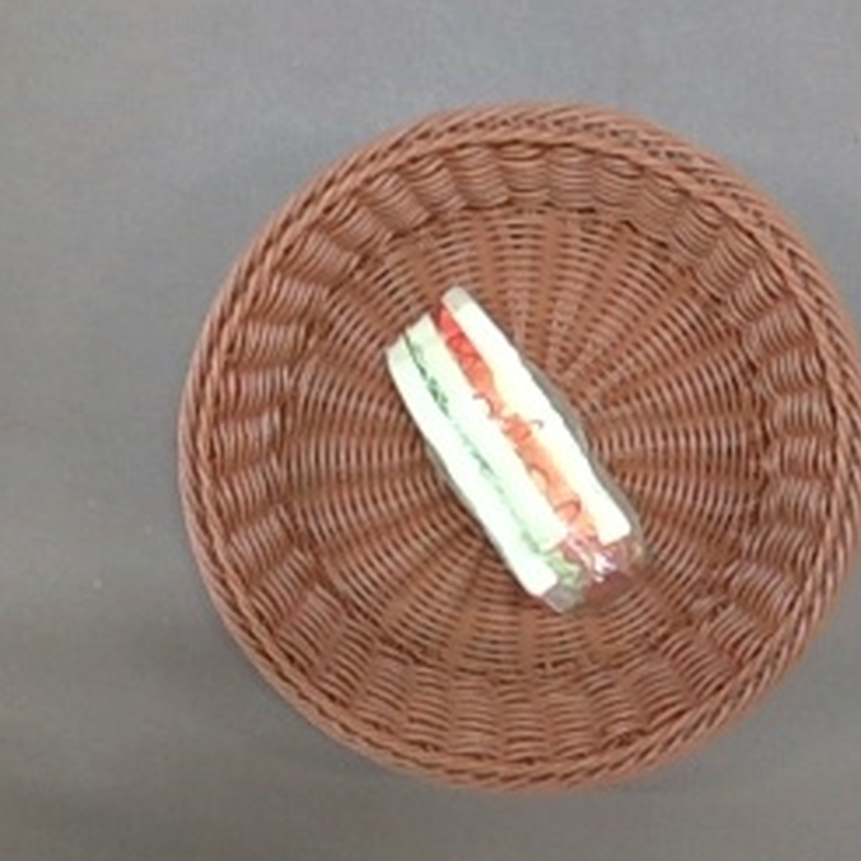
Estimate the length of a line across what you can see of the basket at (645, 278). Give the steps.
True size ≈ 29.1 cm
Opposite edges: (525, 106), (525, 789)
Size in the image = 789 - 106 = 683 px
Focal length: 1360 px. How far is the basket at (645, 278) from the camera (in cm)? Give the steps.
Depth = focal length · true size / size in the image = 1360 · 29.1 / 683 = 57.9 cm
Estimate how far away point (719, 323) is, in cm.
60.7
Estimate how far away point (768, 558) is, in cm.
60.8
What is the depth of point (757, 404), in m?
0.611
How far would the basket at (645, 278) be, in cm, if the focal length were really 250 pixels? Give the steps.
Depth = focal length · true size / size in the image = 250 · 29.1 / 683 = 10.7 cm
